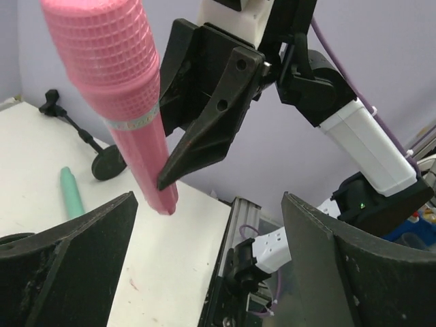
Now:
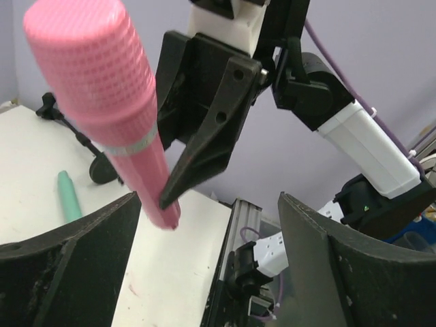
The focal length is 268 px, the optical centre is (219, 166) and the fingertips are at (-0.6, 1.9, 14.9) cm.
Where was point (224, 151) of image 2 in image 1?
[224, 140]
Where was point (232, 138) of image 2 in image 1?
[233, 127]
